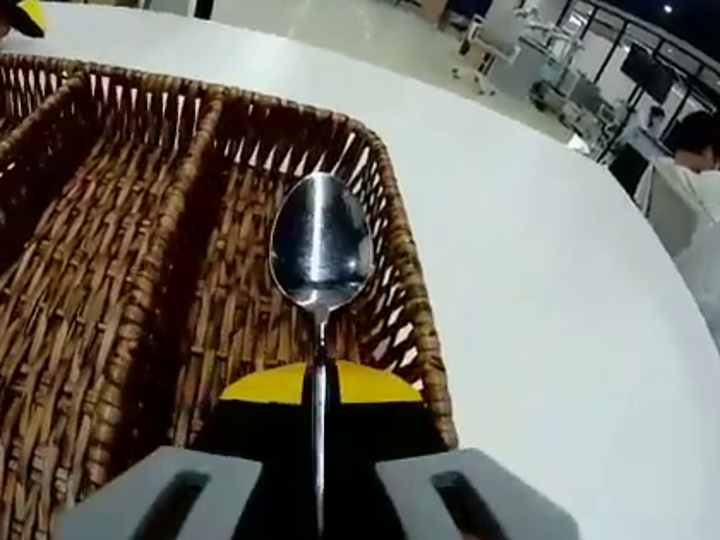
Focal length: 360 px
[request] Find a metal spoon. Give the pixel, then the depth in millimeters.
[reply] column 321, row 246, 131 millimeters
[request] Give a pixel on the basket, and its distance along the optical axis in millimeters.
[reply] column 426, row 326, 104 millimeters
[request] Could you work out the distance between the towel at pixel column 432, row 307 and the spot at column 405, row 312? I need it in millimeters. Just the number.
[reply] Towel not visible
